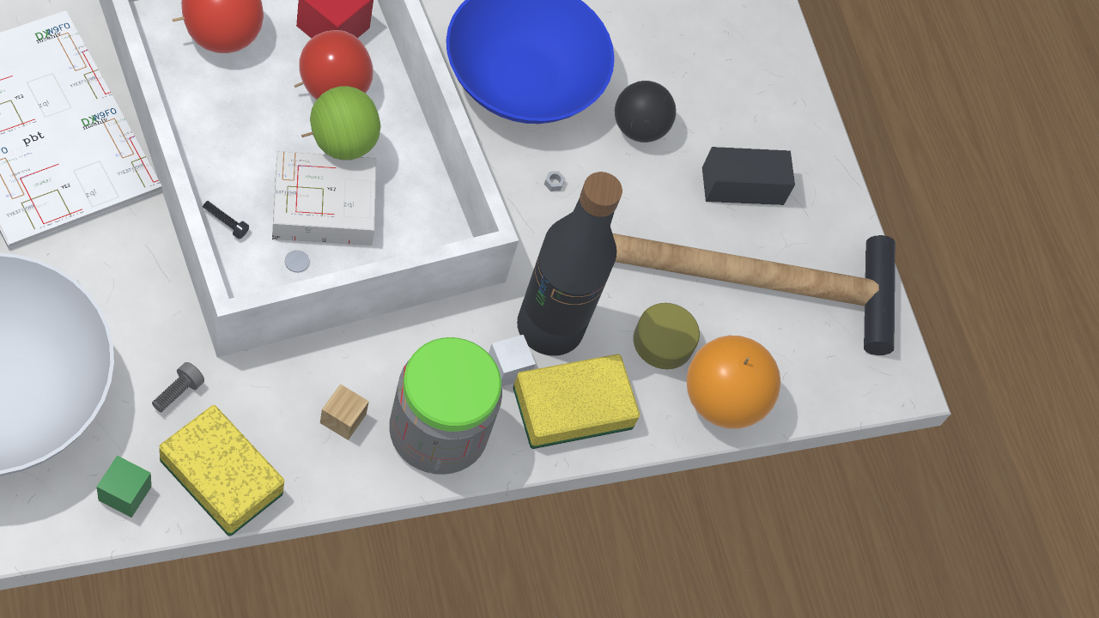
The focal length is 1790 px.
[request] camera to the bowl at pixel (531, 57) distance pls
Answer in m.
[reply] About 1.69 m from the camera.
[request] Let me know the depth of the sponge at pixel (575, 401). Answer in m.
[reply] Roughly 1.50 m.
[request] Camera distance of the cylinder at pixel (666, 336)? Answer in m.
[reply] It's about 1.55 m away.
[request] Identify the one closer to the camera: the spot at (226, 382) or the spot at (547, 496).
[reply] Looks like the spot at (226, 382).
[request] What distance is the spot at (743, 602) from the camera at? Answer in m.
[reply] 2.46 m from the camera.
